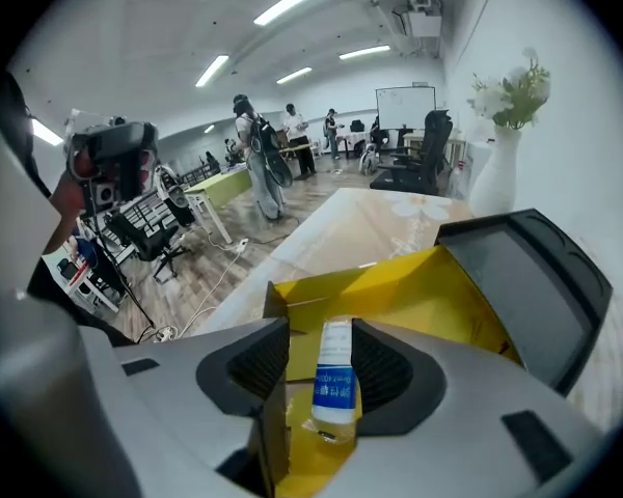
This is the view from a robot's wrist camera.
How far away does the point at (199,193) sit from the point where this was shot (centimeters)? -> Roughly 144.9 cm.
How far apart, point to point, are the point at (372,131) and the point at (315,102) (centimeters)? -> I get 238.5 cm.
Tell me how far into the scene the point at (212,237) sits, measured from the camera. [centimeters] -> About 212.7 cm.
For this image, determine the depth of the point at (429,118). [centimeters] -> Somewhere near 81.9 cm.
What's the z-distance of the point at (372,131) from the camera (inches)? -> Estimated at 148.1 in.
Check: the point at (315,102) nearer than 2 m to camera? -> no
